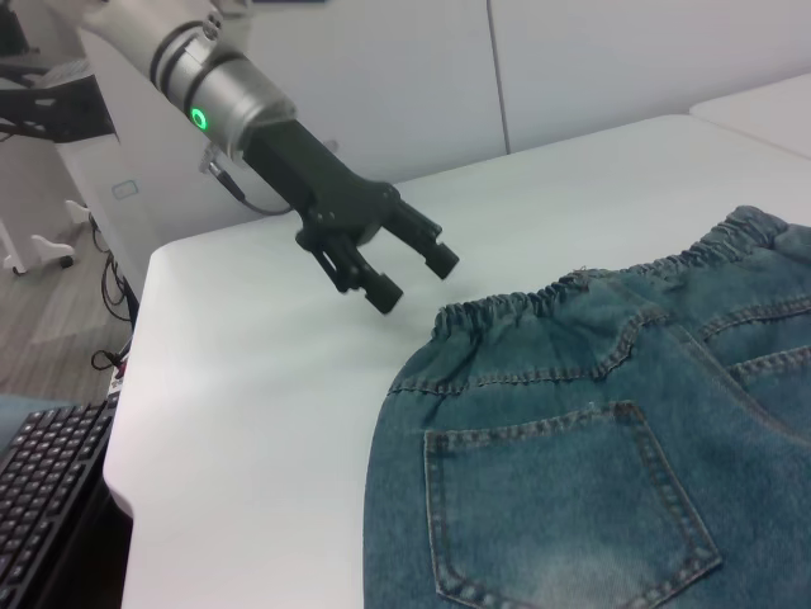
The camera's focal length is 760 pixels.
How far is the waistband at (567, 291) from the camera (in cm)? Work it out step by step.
True size ≈ 26.9 cm
Edges: (434, 337), (781, 219)
Apparent size = √((781 - 434)² + (337 - 219)²) = 367 px
Depth = focal length · true size / apparent size = 760 · 26.9 / 367 = 55.7 cm
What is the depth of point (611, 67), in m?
0.82
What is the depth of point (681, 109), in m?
0.86
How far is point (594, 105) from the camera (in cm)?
84.1
